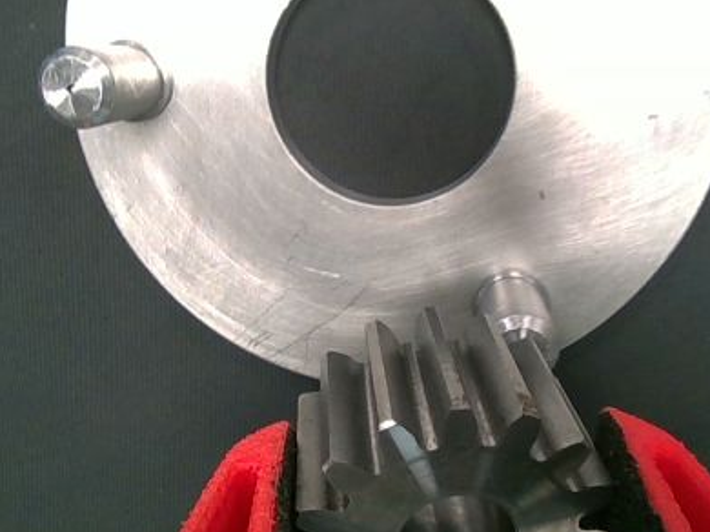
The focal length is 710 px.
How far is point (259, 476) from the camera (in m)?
0.08
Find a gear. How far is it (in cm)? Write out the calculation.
Position in the image: (452, 469)
Edges: (299, 481), (608, 481)
Apparent span = 608 - 299 = 309 px
True span: about 3.8 cm
Depth = focal length * true span / apparent span = 710 * 3.8 / 309 = 8.7 cm
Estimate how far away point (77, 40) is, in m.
0.15
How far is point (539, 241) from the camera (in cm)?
15.1
